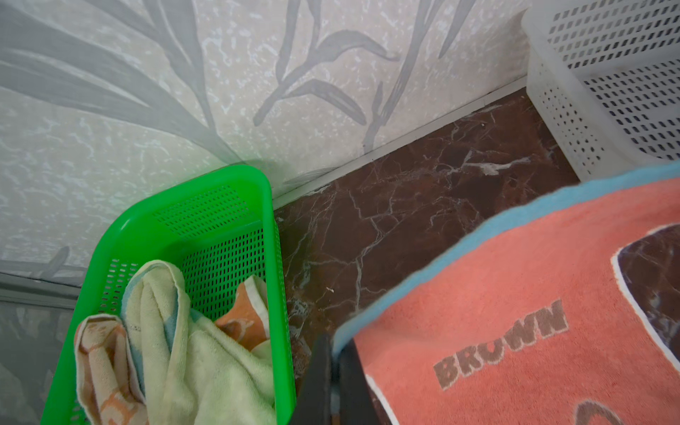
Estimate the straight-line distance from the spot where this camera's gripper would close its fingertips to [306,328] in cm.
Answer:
24.1

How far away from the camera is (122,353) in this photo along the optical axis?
27.4cm

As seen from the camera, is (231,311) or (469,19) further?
(469,19)

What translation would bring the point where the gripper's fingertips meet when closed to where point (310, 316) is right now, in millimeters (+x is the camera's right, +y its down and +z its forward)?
(-38, 80, 225)

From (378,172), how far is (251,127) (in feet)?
0.656

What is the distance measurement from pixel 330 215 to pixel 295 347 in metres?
0.178

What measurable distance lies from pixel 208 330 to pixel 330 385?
0.283 meters

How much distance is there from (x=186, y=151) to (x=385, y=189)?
0.287 meters

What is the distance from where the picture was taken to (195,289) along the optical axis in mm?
373

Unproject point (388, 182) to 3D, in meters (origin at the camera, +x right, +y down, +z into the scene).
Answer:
(0.079, -0.042, 0.379)

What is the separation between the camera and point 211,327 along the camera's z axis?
0.956 ft

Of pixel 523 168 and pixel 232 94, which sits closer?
pixel 232 94

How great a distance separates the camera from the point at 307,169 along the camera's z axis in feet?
1.382

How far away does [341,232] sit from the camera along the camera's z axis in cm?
36.1

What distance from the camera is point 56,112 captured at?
0.795ft

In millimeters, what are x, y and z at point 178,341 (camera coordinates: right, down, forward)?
(-182, 138, 271)

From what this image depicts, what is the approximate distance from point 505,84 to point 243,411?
0.583 metres

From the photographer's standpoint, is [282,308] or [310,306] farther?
[310,306]

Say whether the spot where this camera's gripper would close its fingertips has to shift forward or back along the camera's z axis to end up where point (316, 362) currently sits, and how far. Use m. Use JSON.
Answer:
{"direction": "back", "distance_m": 0.017}

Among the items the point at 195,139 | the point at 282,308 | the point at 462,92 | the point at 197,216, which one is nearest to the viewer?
the point at 282,308

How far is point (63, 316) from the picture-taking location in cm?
41.8

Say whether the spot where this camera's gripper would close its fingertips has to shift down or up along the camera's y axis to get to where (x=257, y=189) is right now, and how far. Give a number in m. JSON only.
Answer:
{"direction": "up", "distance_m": 0.079}

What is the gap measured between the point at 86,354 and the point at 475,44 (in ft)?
2.015

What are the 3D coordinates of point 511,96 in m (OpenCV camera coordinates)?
(0.283, -0.176, 0.391)

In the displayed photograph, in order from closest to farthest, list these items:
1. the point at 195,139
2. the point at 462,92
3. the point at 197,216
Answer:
the point at 195,139 < the point at 197,216 < the point at 462,92

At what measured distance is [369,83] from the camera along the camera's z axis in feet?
1.120

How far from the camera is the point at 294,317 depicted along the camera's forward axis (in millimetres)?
323
